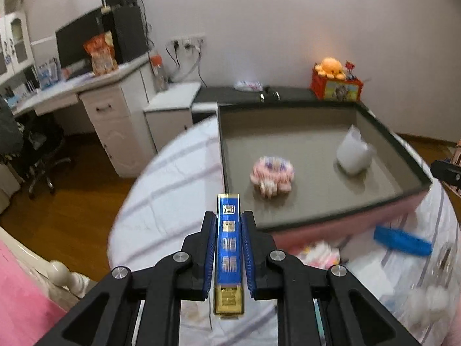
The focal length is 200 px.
Not the length, the width: how wide is the pink round trinket, in centimetres?
5.0 centimetres.
I want to know how far the grey tray @ x=322, y=208 is from the white cup @ x=355, y=155. (in centimetres)
8.9 centimetres.
Please tell me whether the striped tablecloth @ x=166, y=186 or the slim blue-and-gold box is farther from the camera.
The striped tablecloth.
